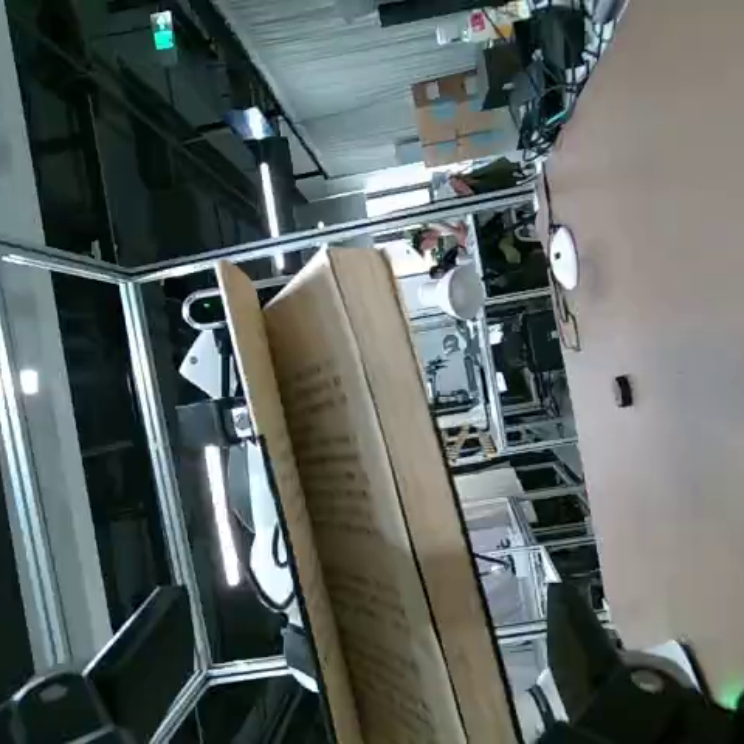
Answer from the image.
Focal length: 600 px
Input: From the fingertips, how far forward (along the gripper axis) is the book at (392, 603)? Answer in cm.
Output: 1.1
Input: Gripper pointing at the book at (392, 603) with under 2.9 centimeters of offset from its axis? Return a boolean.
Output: True
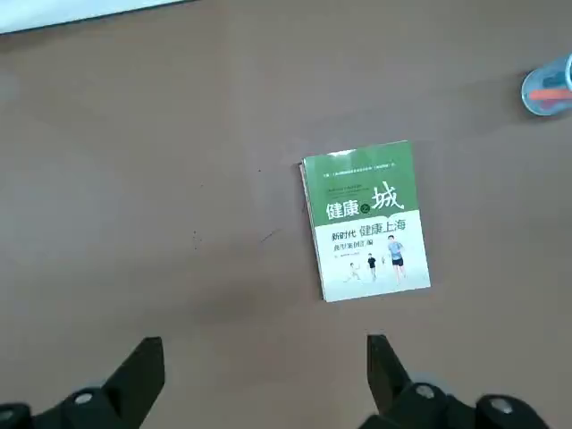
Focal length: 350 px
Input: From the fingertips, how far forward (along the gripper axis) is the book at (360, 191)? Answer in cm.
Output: 41.0
